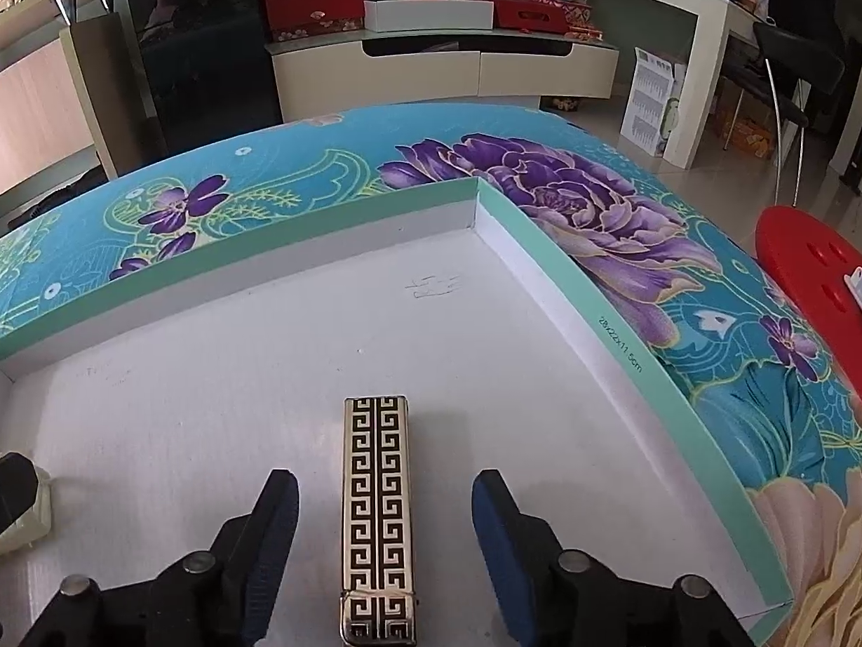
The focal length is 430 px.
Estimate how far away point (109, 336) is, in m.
0.190
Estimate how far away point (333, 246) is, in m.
0.203
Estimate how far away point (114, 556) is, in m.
0.126
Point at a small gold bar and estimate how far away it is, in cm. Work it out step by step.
Pixel: (377, 557)
Endpoints: (342, 523), (410, 522)
Apparent size = √((410 - 342)² + (523 - 522)²) = 68 px
Physical size ≈ 1.9 cm
Distance from the camera = focal length · physical size / apparent size = 430 · 1.9 / 68 = 12.0 cm
